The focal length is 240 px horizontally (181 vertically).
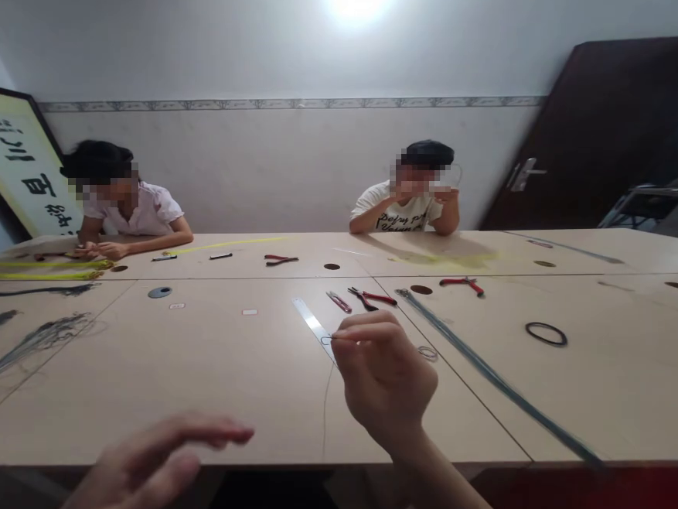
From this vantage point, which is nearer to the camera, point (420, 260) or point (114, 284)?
point (114, 284)

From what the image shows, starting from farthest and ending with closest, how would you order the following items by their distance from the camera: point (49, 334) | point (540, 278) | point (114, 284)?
point (540, 278) > point (114, 284) > point (49, 334)

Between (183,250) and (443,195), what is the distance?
1.055 meters

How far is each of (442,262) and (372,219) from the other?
39.9 centimetres

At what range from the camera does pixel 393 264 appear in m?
0.907

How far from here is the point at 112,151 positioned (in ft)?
2.281

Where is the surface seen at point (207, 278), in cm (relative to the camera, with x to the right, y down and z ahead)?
(-40.2, 9.8, 68.0)

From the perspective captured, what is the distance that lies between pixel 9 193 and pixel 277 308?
2.170 m

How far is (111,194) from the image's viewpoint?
735 millimetres

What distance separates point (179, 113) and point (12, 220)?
61.52 inches

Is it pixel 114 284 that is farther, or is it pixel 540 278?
pixel 540 278

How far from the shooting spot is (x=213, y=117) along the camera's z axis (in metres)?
1.606

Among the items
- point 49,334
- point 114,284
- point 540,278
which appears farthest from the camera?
point 540,278

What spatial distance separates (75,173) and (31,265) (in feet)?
1.594

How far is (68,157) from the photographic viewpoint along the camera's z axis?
0.609 metres

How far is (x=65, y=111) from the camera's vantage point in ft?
4.049

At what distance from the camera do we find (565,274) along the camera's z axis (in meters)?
1.011

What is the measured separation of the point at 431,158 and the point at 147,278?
1226 millimetres

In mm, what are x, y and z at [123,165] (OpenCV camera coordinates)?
(-787, -443, 731)

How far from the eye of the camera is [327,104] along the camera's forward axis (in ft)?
5.780

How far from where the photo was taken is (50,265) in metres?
0.658

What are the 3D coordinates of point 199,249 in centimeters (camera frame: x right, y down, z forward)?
(-56.7, -2.8, 89.3)
